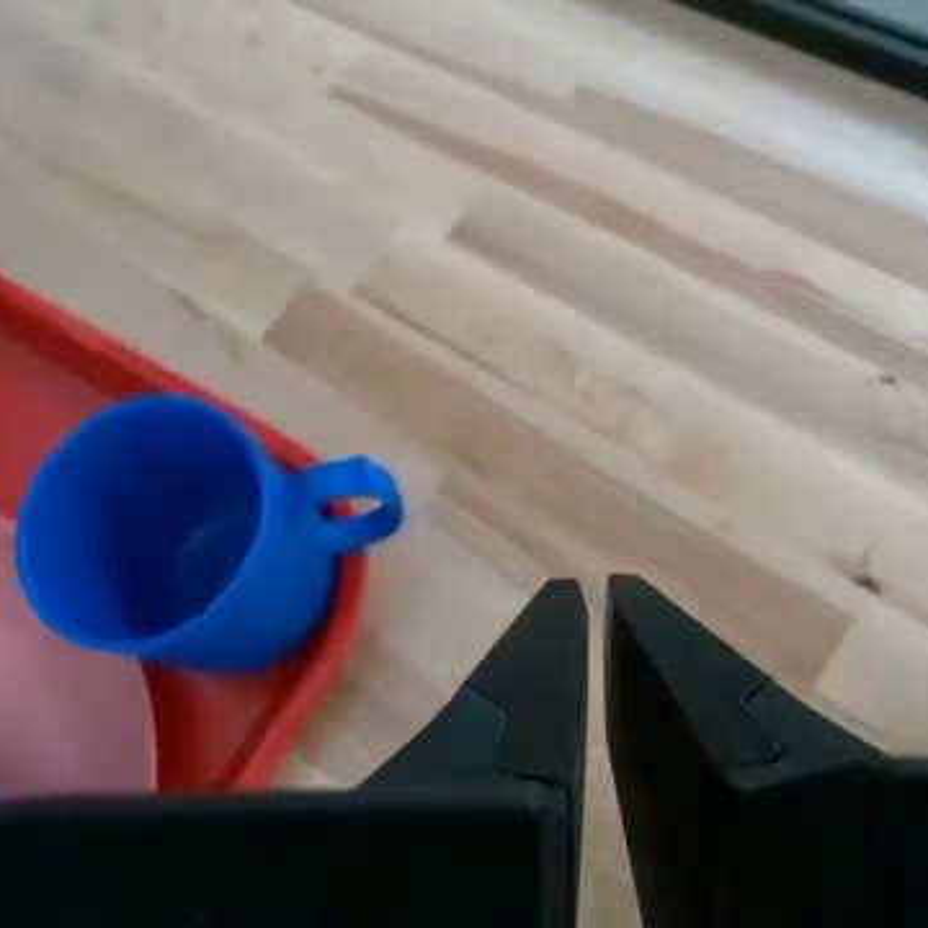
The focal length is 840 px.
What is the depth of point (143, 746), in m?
0.316
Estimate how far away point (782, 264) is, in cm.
37.6
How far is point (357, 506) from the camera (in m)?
0.343
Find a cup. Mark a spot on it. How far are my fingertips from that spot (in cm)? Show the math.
Where the fingertips would meet: at (590, 607), depth ≈ 10.9 cm
Cup: at (186, 540), depth ≈ 34.6 cm
Ahead = object depth - fingertip depth = 34.6 - 10.9 = 23.7 cm
Right of the fingertips ≈ -14.5 cm
Down from the fingertips ≈ 1.3 cm
Total distance = √(ahead² + right² + down²) = √(23.7² + (-14.5)² + 1.3²) = 27.8 cm
